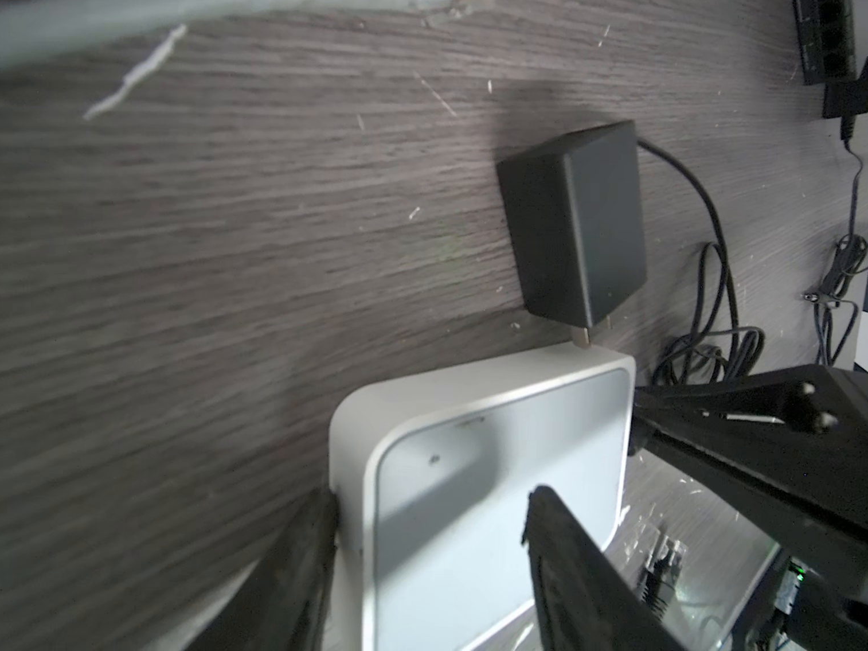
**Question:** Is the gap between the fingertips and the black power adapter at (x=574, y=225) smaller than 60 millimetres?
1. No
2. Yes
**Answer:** 1

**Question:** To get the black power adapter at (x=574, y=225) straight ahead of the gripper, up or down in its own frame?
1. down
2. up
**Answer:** 2

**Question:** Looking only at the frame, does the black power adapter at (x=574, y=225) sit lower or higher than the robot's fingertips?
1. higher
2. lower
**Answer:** 1

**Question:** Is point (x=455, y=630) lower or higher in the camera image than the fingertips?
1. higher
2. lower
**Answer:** 2

